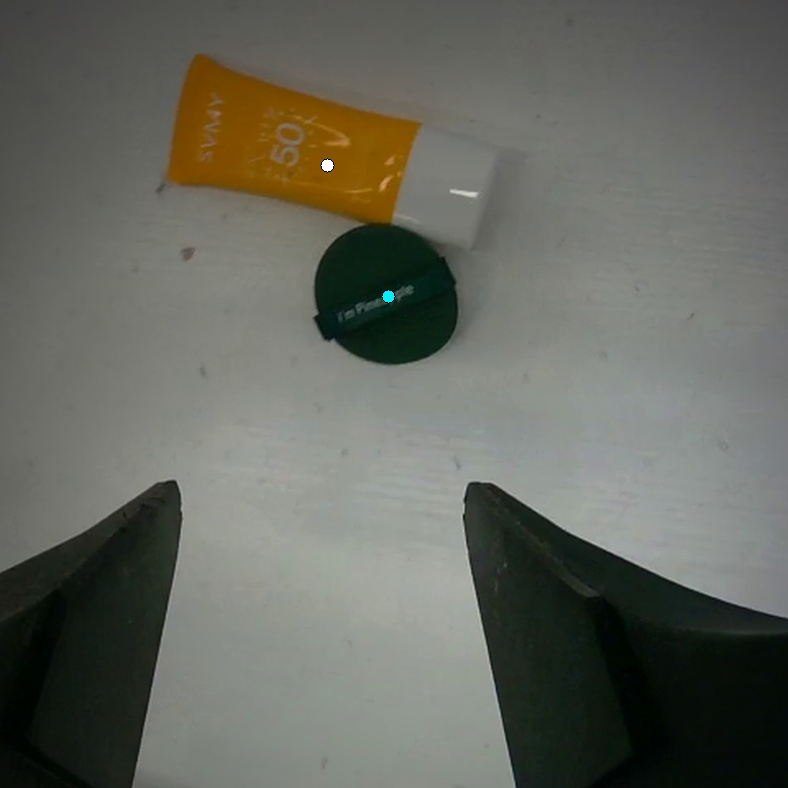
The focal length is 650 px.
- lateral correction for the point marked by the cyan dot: right
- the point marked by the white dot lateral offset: 0.3cm to the right
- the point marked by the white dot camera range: 21.3cm
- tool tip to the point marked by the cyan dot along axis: 8.9cm
